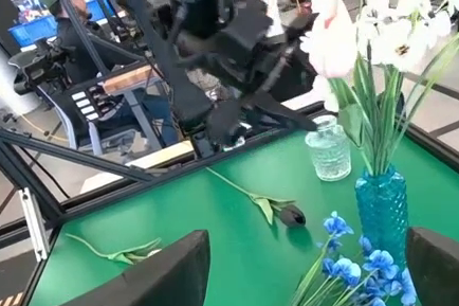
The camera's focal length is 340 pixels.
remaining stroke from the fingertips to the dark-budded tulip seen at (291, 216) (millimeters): 378
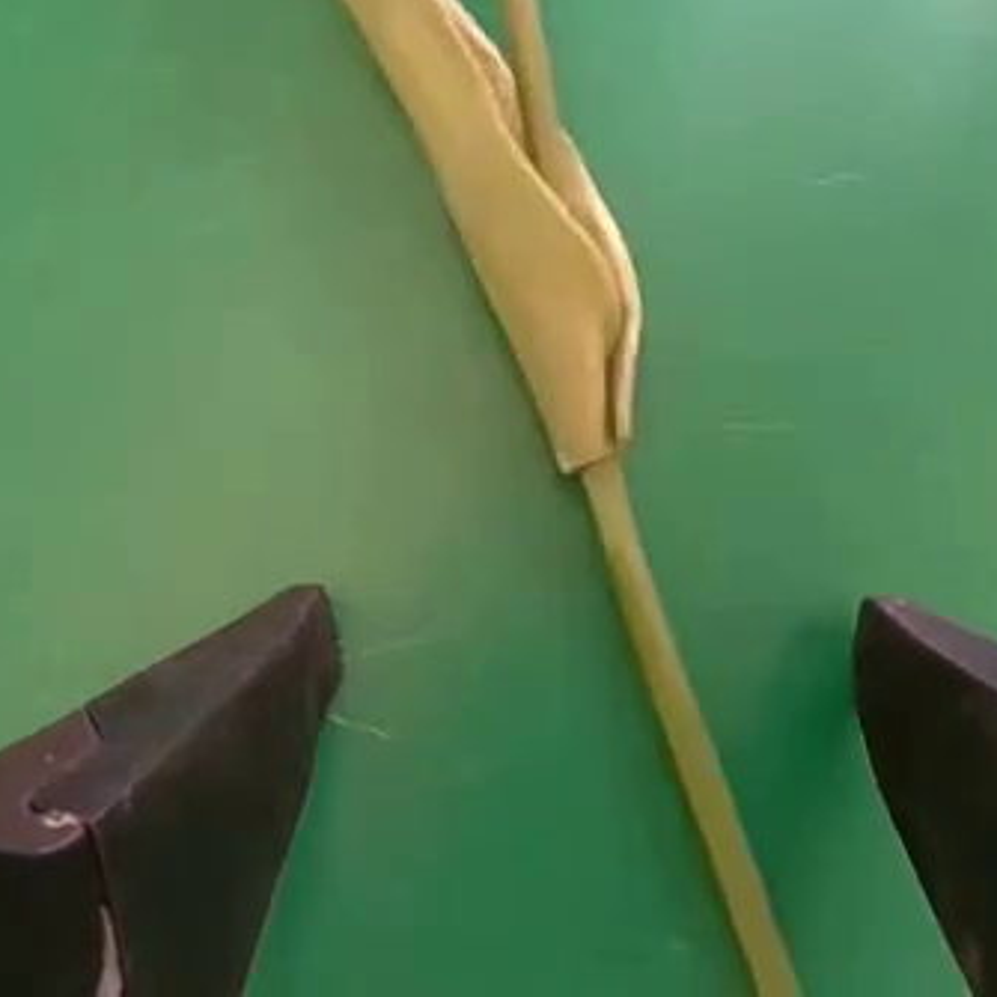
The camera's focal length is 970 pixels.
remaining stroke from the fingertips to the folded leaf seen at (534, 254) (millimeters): 11
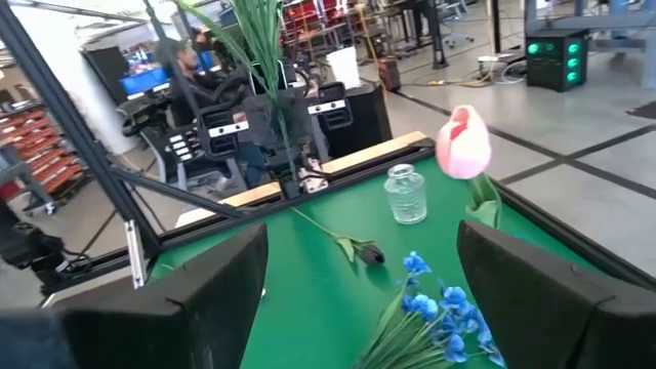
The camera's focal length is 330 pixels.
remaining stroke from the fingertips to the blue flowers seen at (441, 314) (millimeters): 223
